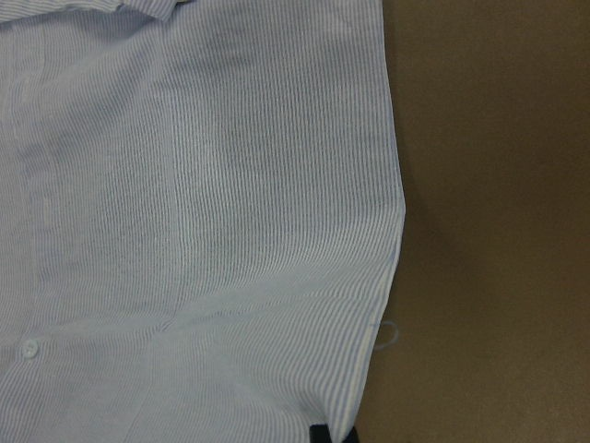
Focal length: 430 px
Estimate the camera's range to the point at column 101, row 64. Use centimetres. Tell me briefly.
Roughly 30.2 cm.
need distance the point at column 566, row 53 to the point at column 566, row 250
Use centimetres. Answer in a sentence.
My estimate is 10.8 cm.
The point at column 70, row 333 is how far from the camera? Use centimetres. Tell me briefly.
About 32.2 cm.
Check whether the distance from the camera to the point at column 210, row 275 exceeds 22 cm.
Yes
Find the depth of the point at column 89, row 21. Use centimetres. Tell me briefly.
Approximately 30.5 cm.
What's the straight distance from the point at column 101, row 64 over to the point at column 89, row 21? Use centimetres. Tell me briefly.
Close to 3.3 cm.
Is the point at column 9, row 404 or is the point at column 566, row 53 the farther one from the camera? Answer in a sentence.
My answer is the point at column 9, row 404.
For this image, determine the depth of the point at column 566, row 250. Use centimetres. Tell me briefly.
23.7 cm.
